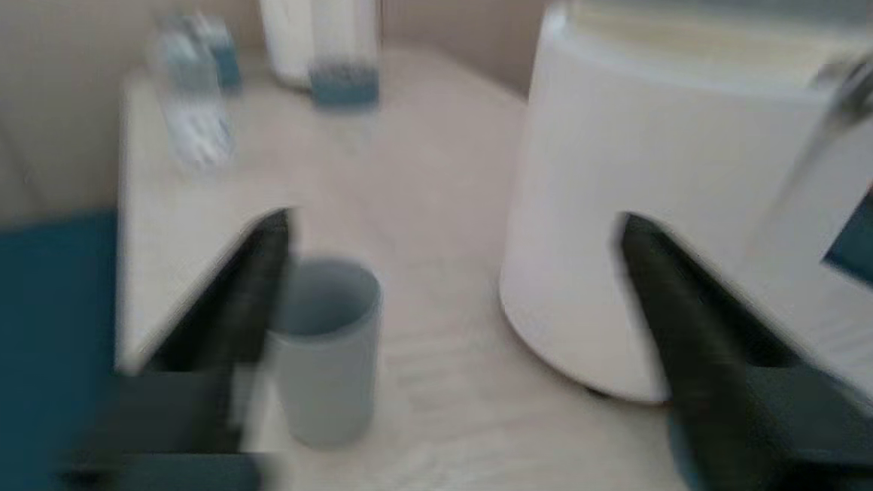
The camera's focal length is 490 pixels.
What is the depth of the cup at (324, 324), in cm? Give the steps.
Real size ≈ 12.4 cm
Edges: (315, 446), (329, 258)
Size in the image = √((329 − 315)² + (446 − 258)²) = 189 px
Depth = focal length × real size / size in the image = 490 × 12.4 / 189 = 32.1 cm
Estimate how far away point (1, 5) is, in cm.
85.0
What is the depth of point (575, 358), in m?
0.35
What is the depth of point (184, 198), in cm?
58.9
